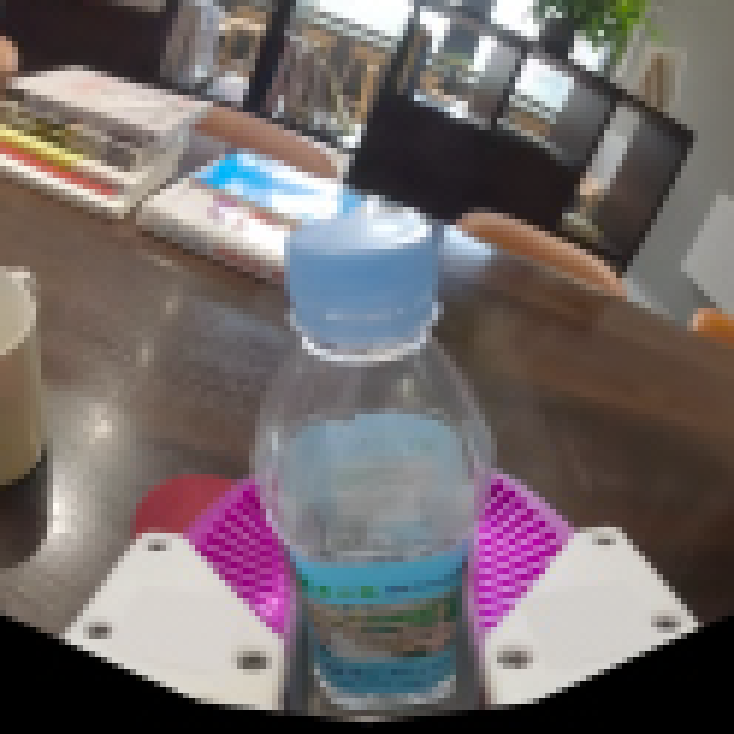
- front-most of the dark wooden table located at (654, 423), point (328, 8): the dark wooden table located at (654, 423)
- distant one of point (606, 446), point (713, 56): point (713, 56)
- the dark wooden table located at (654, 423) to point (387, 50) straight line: 528.8 cm
